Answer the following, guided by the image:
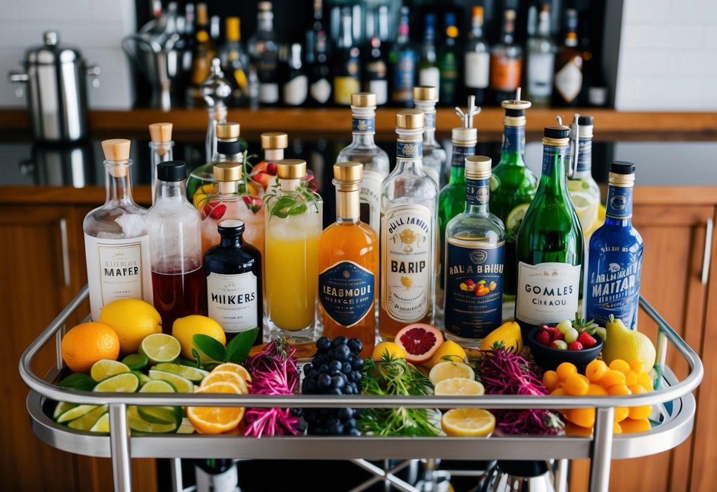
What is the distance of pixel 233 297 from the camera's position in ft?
3.30

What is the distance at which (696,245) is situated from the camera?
1974 millimetres

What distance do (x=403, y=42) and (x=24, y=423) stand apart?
1615 mm

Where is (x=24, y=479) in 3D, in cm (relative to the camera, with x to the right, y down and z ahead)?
(-93, 65, 213)

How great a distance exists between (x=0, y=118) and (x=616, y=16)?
204 centimetres

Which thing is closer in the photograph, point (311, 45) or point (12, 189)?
point (12, 189)

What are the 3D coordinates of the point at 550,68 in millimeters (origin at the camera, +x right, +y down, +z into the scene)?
(629, -580, 2512)

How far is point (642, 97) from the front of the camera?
251cm

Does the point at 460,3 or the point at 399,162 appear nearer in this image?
the point at 399,162

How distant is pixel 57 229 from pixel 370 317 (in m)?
1.23

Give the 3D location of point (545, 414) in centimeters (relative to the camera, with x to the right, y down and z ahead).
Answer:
(21, 19, 87)

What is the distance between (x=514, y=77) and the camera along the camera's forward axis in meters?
2.51

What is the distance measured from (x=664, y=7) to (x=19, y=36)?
205 centimetres

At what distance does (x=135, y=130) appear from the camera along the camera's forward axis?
98.9 inches

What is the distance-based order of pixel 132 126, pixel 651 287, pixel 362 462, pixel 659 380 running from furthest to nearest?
pixel 132 126 → pixel 651 287 → pixel 362 462 → pixel 659 380

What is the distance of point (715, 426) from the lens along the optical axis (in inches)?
81.5

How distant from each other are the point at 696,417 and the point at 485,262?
1.36 m

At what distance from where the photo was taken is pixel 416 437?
2.75 feet

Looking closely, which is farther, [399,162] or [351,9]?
[351,9]

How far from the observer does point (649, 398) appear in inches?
32.5

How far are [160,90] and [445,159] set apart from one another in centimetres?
146

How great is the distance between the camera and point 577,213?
114 centimetres

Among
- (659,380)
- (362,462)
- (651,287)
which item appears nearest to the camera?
(659,380)
